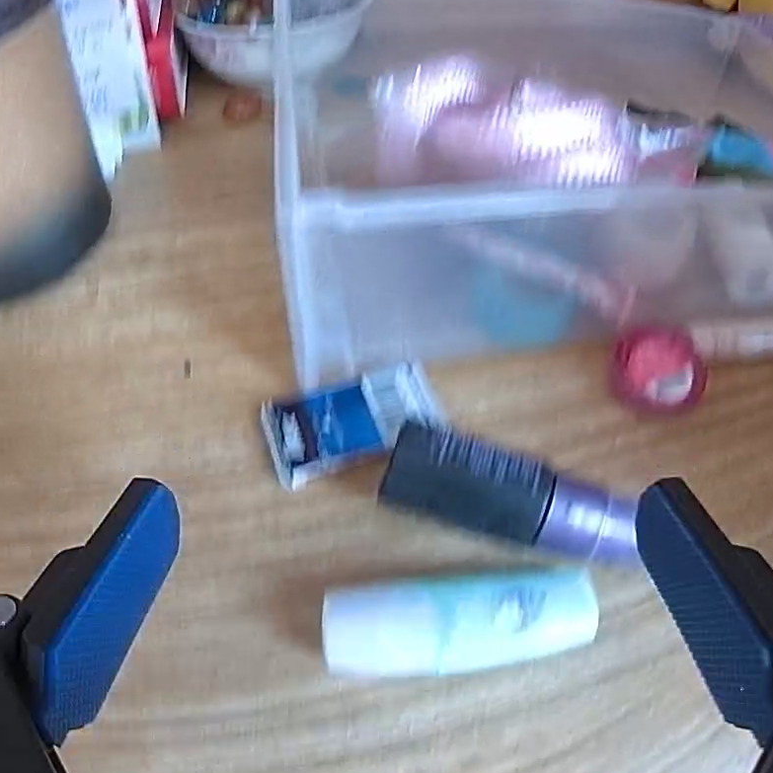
[request] Judging by the image, which way, down or up, should the purple tube located at (508, 497) go to reach the white tube located at (461, 632)?
[reply] Down
[request] Horizontal direction for moving the small blue box located at (350, 423) to the purple tube located at (508, 497)? (left/right)
[reply] Right
[request] What 3D move in camera directions (left/right, up/down, forward/back) takes the small blue box located at (350, 423) to the position of the white tube located at (461, 632)? I need it in millimeters.
[reply] Right: 30 mm, down: 46 mm, back: 45 mm
